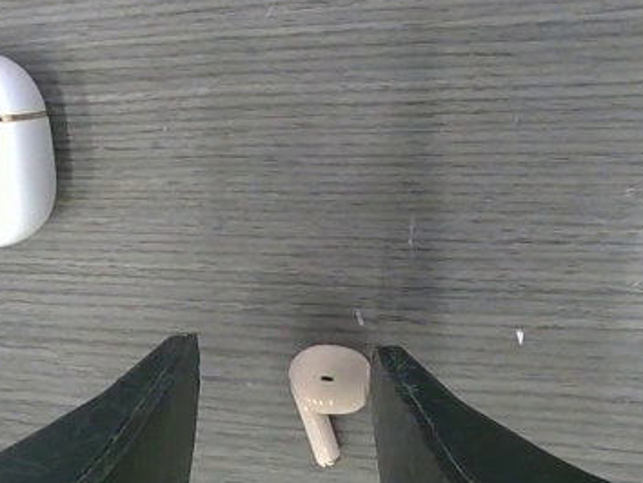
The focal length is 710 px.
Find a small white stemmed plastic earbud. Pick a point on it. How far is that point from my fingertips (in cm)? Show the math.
Where the fingertips would meet: at (281, 366), depth ~ 14.9 cm
Small white stemmed plastic earbud: at (326, 373), depth ~ 15.2 cm
Forward = object depth - fingertip depth = 15.2 - 14.9 = 0.3 cm
Right of the fingertips ~ 0.9 cm
Down from the fingertips ~ 0.2 cm
Straight-line distance = sqrt(forward**2 + right**2 + down**2) = sqrt(0.3**2 + 0.9**2 + 0.2**2) = 1.0 cm
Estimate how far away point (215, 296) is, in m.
0.167
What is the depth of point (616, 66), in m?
0.131
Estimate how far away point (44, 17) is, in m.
0.158
